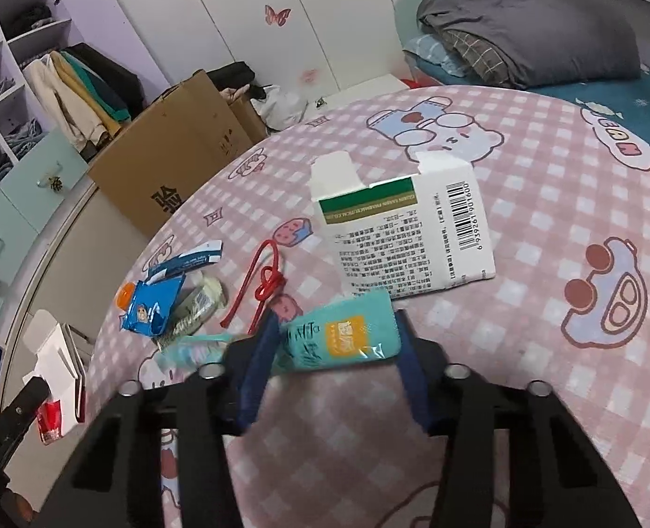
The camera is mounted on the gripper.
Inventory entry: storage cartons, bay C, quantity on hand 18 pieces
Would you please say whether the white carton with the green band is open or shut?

The carton is open, with its top flaps torn and sticking up.

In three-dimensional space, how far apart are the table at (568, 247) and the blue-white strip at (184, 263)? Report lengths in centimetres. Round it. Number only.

26

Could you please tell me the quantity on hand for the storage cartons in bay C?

The quantity on hand is 18 pieces.

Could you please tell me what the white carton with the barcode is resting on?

It is resting on the table covered with a pink checked cloth.

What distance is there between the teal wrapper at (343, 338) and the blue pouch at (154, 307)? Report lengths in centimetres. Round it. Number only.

16

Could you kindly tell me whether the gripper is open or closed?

It is open.

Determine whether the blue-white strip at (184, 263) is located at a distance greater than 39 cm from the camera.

No

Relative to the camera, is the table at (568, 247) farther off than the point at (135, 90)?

No

